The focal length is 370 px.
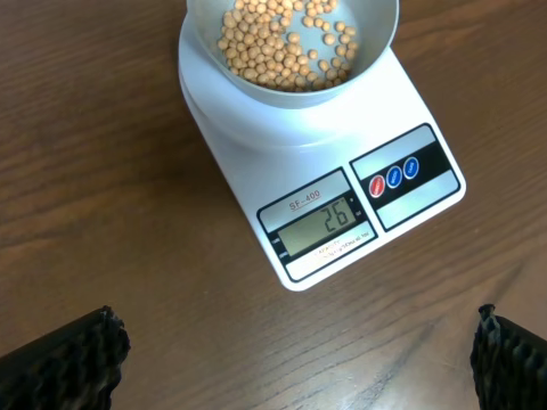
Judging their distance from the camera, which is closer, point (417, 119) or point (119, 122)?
point (417, 119)

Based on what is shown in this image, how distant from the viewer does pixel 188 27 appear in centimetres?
24.5

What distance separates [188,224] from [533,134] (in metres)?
0.280

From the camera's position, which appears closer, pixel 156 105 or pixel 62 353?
pixel 62 353

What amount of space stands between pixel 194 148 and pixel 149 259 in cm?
8.5

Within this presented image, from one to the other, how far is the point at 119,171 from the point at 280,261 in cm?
13.4

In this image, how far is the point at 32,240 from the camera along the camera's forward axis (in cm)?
26.6

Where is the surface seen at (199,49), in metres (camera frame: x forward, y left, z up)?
(0.243, 0.047, 0.101)

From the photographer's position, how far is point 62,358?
0.255ft

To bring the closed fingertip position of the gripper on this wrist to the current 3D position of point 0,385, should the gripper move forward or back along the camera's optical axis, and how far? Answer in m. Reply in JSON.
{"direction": "back", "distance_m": 0.032}

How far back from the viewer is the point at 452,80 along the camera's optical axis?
0.952 feet

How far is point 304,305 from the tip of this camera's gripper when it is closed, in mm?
168

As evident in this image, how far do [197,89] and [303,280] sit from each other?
0.469 feet

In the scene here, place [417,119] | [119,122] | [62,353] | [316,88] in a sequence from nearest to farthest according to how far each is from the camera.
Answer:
1. [62,353]
2. [316,88]
3. [417,119]
4. [119,122]

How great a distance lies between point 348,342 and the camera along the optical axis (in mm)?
254

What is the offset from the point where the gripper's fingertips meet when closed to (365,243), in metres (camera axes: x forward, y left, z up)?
(0.156, -0.057, 0.008)

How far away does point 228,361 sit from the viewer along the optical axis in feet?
0.827

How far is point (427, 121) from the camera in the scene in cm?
26.1

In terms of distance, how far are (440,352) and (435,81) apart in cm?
20.9

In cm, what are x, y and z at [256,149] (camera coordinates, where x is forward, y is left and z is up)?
(25.1, 1.1, 3.7)

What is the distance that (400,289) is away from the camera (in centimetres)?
26.1

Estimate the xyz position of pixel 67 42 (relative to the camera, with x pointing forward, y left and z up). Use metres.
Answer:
(0.293, 0.156, 0.124)

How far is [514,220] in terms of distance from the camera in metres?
0.270

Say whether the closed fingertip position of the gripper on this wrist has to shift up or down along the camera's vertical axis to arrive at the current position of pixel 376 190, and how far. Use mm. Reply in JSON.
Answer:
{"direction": "up", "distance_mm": 44}

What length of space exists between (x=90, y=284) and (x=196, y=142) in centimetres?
12.2

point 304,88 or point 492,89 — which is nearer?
point 304,88

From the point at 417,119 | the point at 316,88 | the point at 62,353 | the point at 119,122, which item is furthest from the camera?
the point at 119,122
